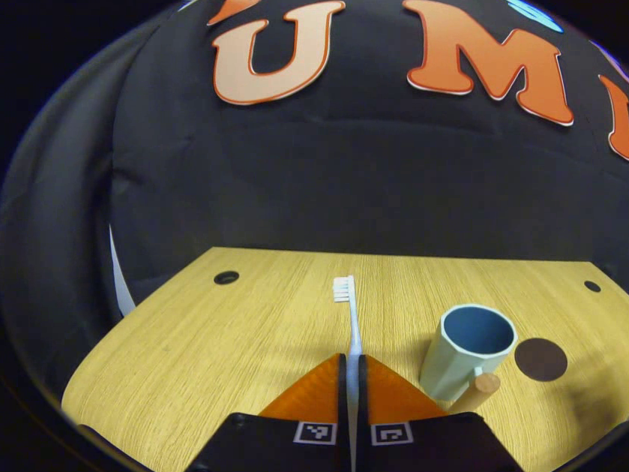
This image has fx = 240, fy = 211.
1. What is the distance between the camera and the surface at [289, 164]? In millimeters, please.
465 millimeters
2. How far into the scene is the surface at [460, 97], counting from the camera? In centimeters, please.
30.8 centimeters
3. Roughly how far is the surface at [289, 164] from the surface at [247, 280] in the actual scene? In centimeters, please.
27.6 centimeters
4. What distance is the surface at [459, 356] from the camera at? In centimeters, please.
15.0 centimeters
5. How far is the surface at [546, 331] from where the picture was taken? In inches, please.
8.6 inches
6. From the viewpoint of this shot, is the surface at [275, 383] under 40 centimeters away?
yes
